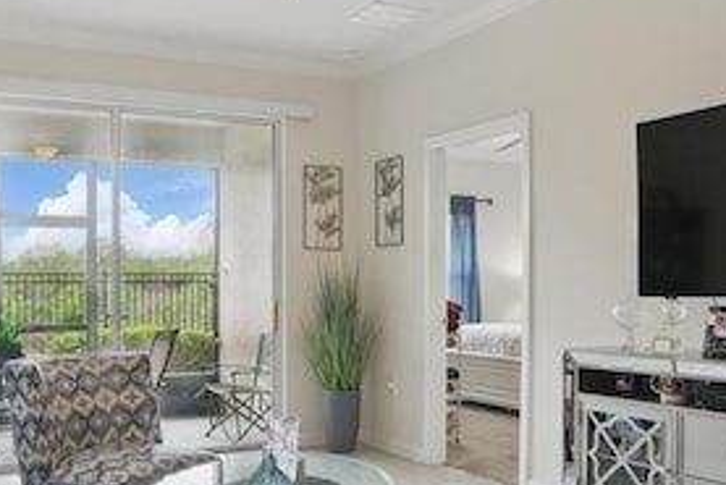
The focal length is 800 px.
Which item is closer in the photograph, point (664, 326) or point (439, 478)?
point (664, 326)

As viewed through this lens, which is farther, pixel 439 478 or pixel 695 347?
pixel 439 478

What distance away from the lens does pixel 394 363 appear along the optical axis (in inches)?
218

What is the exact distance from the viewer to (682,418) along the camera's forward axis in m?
3.13

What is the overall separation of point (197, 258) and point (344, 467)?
9.74 ft

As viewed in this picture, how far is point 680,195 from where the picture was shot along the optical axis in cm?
350

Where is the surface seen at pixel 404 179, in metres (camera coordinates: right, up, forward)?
(0.26, 0.41, 5.50)

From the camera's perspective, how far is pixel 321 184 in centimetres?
589

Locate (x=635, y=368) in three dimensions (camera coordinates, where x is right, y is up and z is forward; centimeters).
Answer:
(106, -51, 326)

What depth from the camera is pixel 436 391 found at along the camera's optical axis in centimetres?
523

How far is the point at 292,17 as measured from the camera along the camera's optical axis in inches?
191

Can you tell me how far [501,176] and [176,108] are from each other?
17.9 ft

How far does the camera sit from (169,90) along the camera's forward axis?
5.32m

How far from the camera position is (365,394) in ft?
18.9

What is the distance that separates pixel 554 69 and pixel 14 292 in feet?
11.4

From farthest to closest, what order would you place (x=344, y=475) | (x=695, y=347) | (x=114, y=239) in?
(x=114, y=239) → (x=695, y=347) → (x=344, y=475)

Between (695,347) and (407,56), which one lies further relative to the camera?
(407,56)

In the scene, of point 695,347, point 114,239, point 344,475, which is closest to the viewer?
point 344,475

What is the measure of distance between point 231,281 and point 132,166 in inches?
41.8

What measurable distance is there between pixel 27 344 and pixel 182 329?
3.41 feet

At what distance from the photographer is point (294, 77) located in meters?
5.83

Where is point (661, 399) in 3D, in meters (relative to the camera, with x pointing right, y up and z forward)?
(1.15, -0.62, 3.22)

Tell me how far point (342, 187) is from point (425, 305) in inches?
48.7
